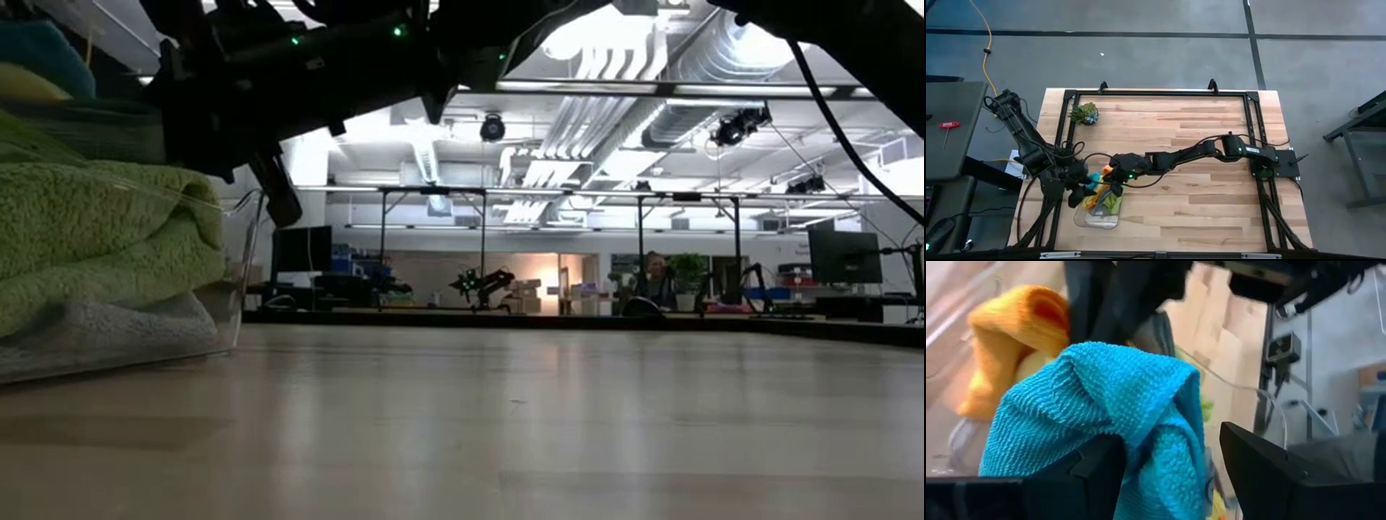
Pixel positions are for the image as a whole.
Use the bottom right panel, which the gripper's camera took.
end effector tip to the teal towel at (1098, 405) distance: 40 millimeters.
